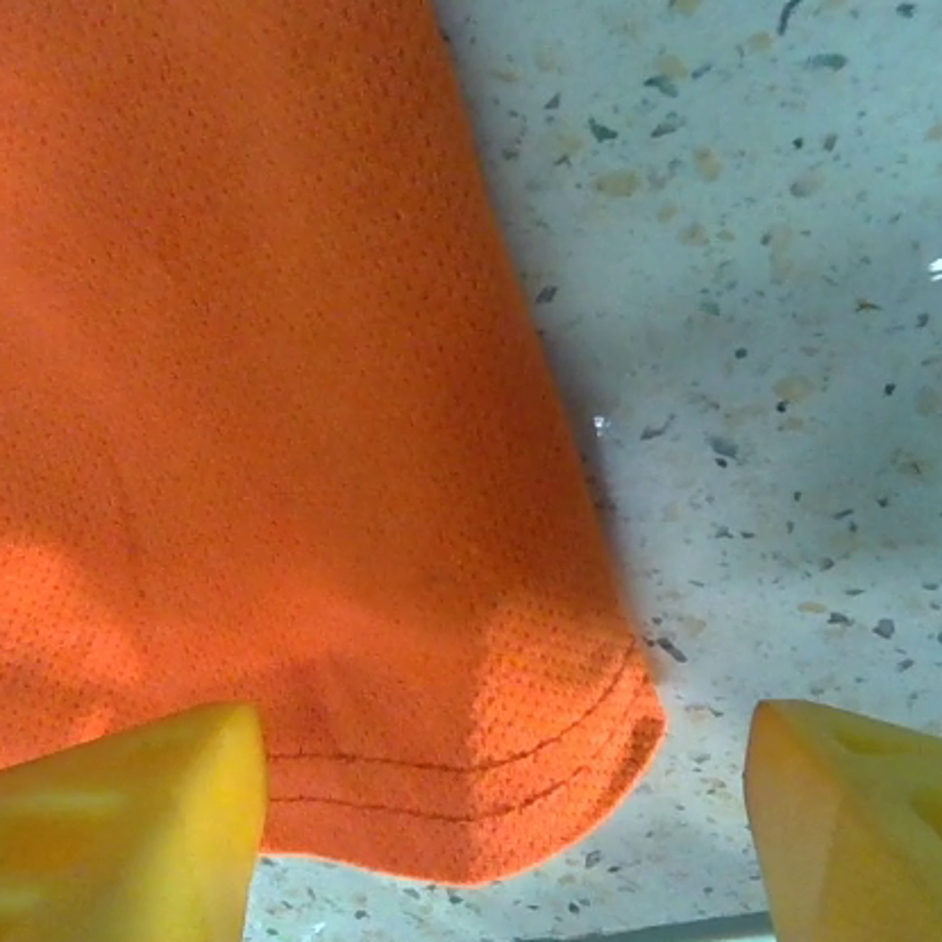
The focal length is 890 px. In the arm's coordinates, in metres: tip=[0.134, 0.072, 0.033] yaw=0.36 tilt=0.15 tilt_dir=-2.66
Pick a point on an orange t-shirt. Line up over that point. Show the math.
Orange t-shirt: pixel (162, 414)
Spot straight below the gripper: (524, 640)
Error right in the picture: about -0.047 m
Error up in the picture: about 0.024 m
Picture right, in the arm's axes = (cos(yaw), sin(yaw)) = (cos(0.36), sin(0.36)) = (0.936, 0.352)
Picture up, in the arm's axes = (-sin(yaw), cos(yaw)) = (-0.352, 0.936)
Move = error right * picture right + error up * picture up = -0.047 * (0.936, 0.352) + 0.024 * (-0.352, 0.936) = (-0.052, 0.006) m
Target = tip + move = (0.134, 0.072) + (-0.052, 0.006) = (0.082, 0.078) m
Length of the move = sqrt((-0.052)^2 + 0.006^2) = 0.052 m
Lined up before the move (within 0.02 m)? 0.052 >= 0.02, so no
